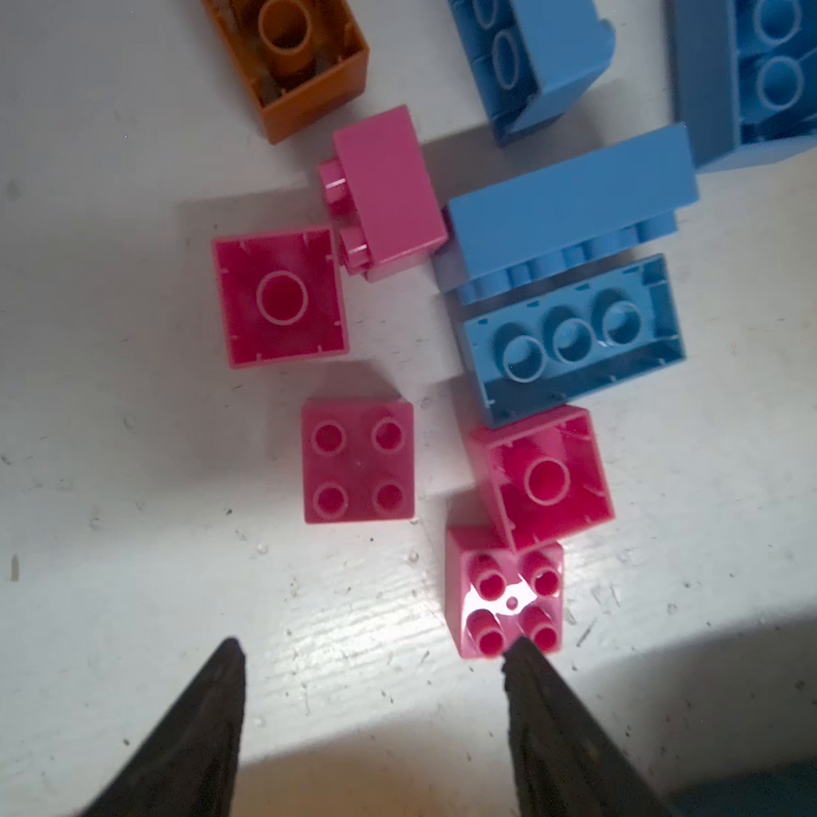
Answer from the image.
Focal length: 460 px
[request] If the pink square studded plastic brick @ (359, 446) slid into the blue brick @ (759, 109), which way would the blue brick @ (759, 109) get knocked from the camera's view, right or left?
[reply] Right
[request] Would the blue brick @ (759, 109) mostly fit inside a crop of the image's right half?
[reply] Yes
